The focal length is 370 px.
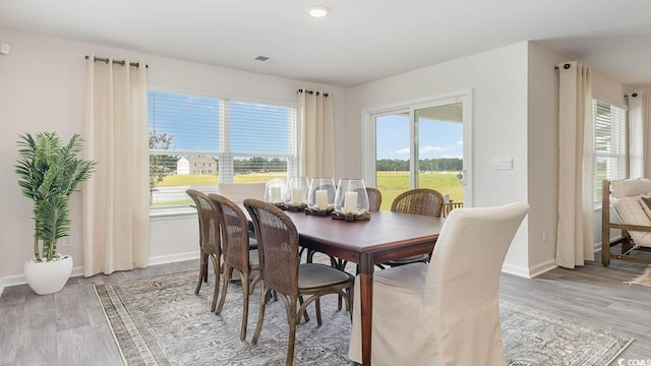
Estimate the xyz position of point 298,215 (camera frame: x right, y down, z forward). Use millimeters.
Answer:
(-202, 240, 2787)

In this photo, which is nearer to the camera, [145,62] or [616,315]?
[616,315]

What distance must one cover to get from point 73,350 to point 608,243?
5035mm

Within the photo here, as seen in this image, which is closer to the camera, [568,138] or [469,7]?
[469,7]

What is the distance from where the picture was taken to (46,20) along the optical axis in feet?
10.4

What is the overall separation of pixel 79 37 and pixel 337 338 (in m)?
3.61

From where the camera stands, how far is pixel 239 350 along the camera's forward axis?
2.21 m

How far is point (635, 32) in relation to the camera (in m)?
3.45

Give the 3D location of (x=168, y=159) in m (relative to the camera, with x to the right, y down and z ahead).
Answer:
(-1.84, -0.28, 4.34)

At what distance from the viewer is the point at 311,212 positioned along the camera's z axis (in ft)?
9.04

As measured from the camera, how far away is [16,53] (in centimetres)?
342

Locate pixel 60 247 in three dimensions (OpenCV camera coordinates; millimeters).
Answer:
(-2629, 641, 3686)

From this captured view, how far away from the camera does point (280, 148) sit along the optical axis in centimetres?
517

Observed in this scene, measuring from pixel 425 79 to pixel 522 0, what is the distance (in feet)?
6.07

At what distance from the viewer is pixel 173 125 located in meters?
4.35

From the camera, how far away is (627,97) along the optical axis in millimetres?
5656

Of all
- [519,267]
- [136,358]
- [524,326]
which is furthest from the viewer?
[519,267]

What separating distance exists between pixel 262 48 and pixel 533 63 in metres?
2.75

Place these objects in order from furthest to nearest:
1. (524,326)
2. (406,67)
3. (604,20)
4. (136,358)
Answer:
(406,67)
(604,20)
(524,326)
(136,358)

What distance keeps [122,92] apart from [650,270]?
5.83m

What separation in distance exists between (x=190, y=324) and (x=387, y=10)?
9.11 ft

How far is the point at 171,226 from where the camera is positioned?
432 centimetres

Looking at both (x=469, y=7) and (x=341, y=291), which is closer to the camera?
(x=341, y=291)
